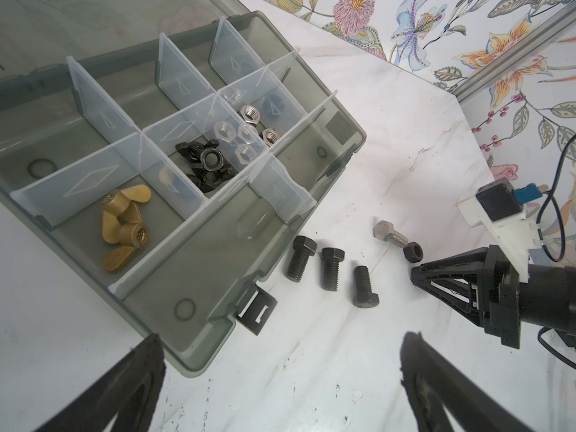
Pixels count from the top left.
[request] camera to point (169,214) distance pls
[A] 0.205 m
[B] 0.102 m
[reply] A
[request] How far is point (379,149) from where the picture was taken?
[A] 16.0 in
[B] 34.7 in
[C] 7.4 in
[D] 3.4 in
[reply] A
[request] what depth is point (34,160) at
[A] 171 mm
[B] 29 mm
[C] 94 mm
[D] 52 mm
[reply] A
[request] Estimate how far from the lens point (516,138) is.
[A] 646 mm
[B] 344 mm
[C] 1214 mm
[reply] A
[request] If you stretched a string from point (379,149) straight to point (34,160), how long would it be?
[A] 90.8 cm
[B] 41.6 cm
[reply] B
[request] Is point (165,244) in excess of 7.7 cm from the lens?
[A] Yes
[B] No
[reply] A
